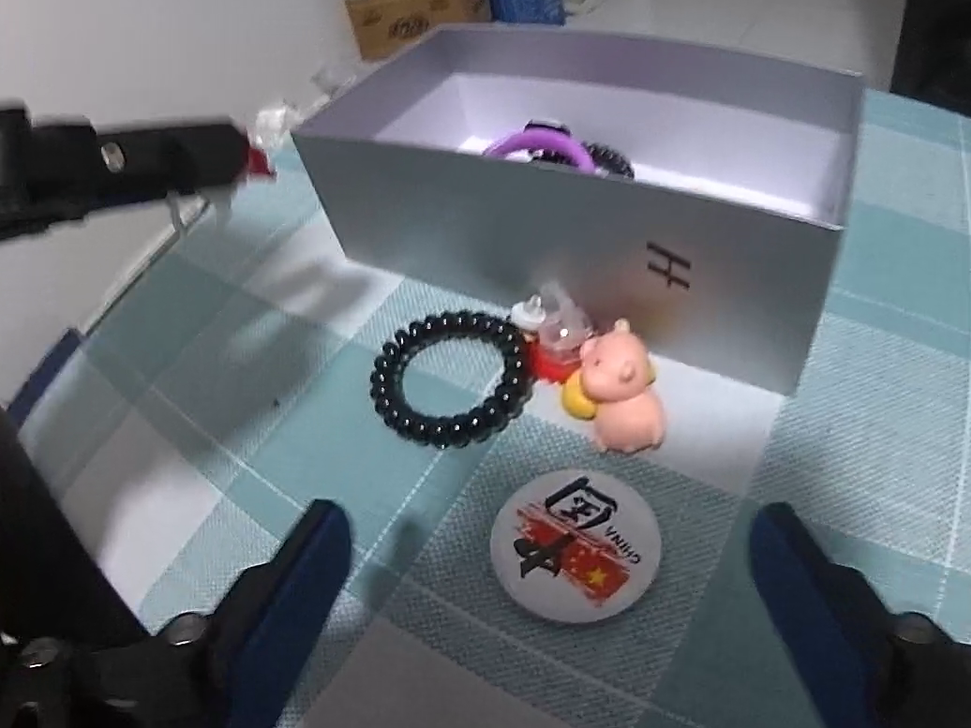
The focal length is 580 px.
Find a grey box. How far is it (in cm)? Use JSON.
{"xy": [714, 251], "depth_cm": 13.5}
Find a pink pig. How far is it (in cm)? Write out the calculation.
Location: (615, 373)
Edge pixels: (605, 334), (635, 451)
Span in pixels = √((635 − 605)² + (451 − 334)²) = 121 px
Physical span ≈ 3.2 cm
Distance = focal length × physical span / span in pixels = 580 × 3.2 / 121 = 15.3 cm
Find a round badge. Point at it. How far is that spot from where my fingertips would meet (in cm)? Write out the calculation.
Where the fingertips would meet: at (558, 508), depth ≈ 12.9 cm
Round badge: at (574, 547), depth ≈ 13.5 cm
Forward = object depth − fingertip depth = 13.5 − 12.9 = 0.6 cm
Right of the fingertips ≈ 0.4 cm
Down from the fingertips ≈ 1.2 cm
Straight-line distance = √(forward² + right² + down²) = √(0.6² + 0.4² + 1.2²) = 1.4 cm
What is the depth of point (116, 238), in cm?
81.1
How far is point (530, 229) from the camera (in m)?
0.160
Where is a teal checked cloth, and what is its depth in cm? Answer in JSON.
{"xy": [959, 445], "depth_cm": 14.0}
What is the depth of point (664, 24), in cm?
133.5
